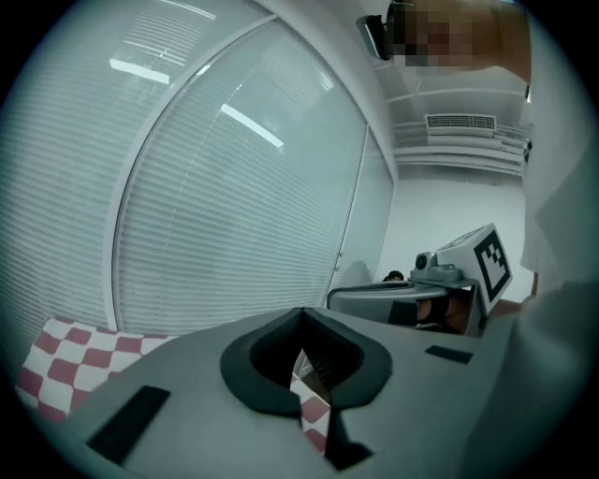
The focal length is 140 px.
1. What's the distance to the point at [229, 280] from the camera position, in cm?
48.4
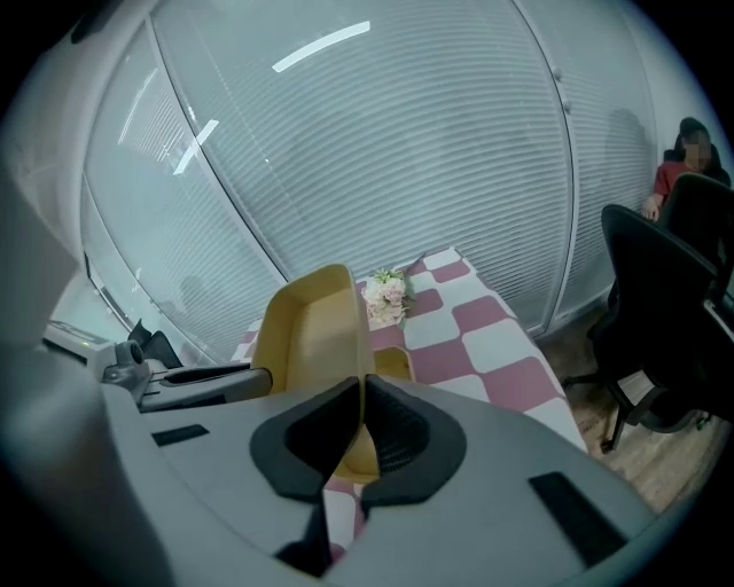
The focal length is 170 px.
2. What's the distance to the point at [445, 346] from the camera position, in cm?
24.7
